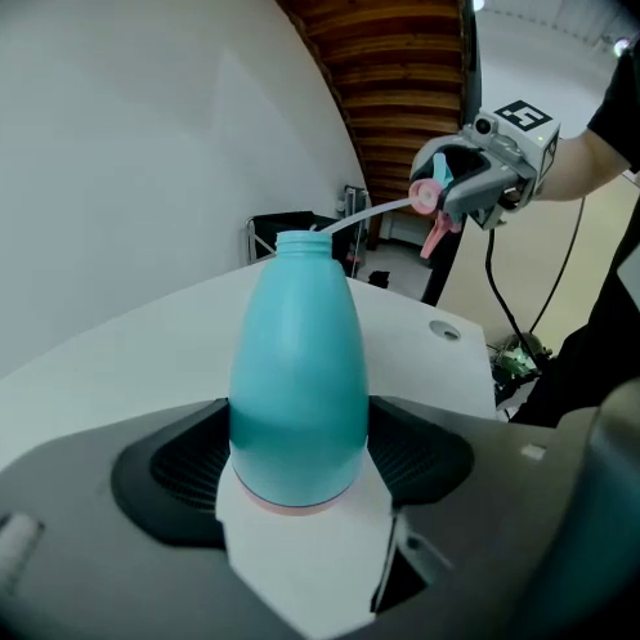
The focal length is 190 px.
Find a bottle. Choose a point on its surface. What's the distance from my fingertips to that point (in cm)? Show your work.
Where the fingertips would meet: at (314, 395), depth: about 11.0 cm
Bottle: at (298, 398), depth: about 6.6 cm
Ahead = object depth - fingertip depth = 6.6 - 11.0 = -4.4 cm
Right of the fingertips: about -0.9 cm
Down from the fingertips: about -2.0 cm
Total distance = sqrt(ahead^2 + right^2 + down^2) = sqrt((-4.4)^2 + (-0.9)^2 + (-2.0)^2) = 4.9 cm
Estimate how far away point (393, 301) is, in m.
0.41
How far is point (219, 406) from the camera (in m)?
0.07
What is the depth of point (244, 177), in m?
1.09
